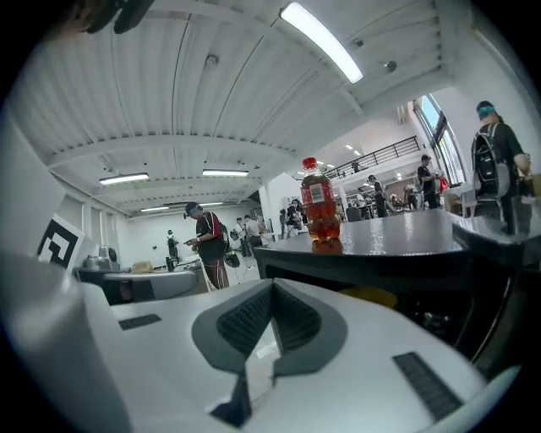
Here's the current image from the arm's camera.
(1) Depth of pixel x=193, y=156 minus depth of pixel x=205, y=214? No need to be exact. Reply in plain English.
Solution: Roughly 0.7 meters.
(2) Length of the straight line joining pixel x=193, y=156 and pixel x=222, y=213? No need to be exact. Reply in plain English.
Solution: Roughly 2.6 meters in a straight line.
(3) Distance from camera to pixel x=292, y=115: does it exceed 1 meter? True or false?
Solution: True
(4) How far back from the lens is pixel x=286, y=104? No need to be exact. Reply in plain English.
Solution: Roughly 1.7 meters.
(5) Checking: how far is pixel x=222, y=213 from my camera right now? No need to be exact. Reply in plain English.
Solution: About 4.7 meters from the camera.
(6) Pixel x=209, y=136 and pixel x=295, y=163: which of them is farther from the lens? Reply in plain English.
Solution: That would be pixel x=295, y=163.
